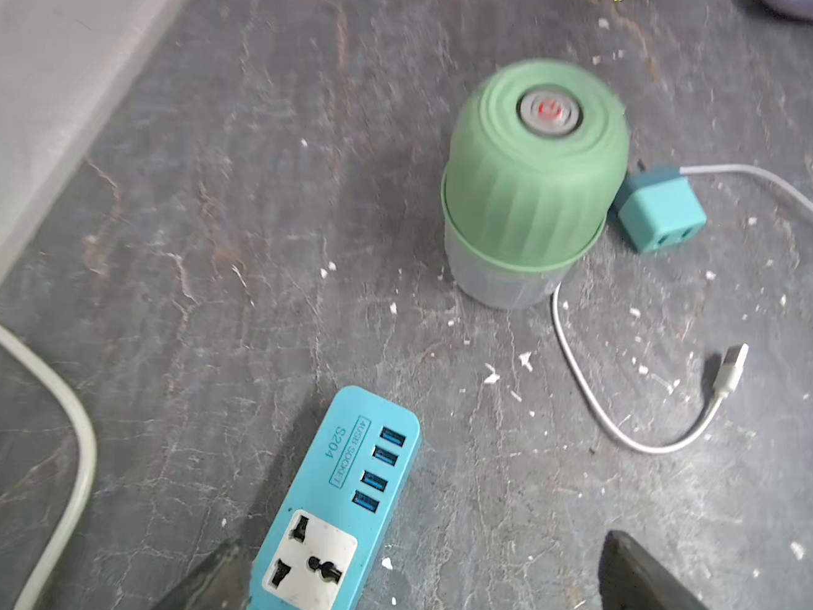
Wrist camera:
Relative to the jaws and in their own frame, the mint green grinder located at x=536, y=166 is 0.045 m to the right, 0.067 m up and 0.119 m forward.
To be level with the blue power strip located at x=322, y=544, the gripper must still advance 0.069 m.
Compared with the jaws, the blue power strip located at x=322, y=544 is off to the left.
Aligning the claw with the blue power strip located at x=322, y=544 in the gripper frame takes 0.049 m to the left and 0.085 m down.
